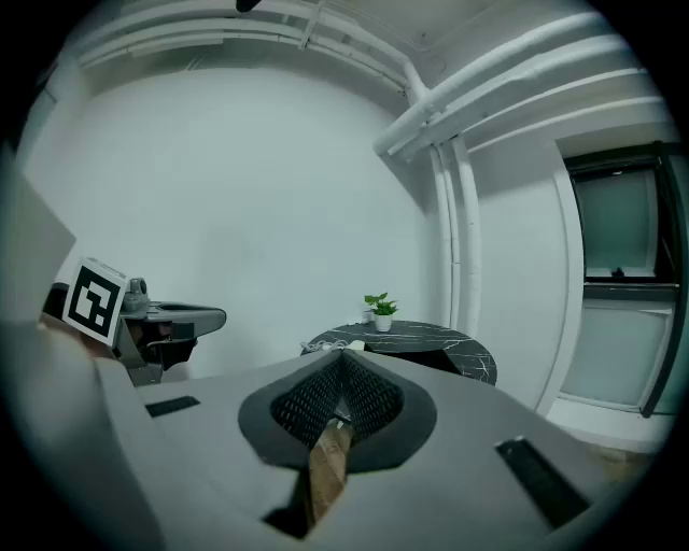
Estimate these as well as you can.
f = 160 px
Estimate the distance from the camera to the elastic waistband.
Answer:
not in this picture
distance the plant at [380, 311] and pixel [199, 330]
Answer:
80.9 centimetres
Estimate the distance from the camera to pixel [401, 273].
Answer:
118.4 centimetres
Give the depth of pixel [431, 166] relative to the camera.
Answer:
119.6 centimetres
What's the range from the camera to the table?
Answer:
63.0 centimetres
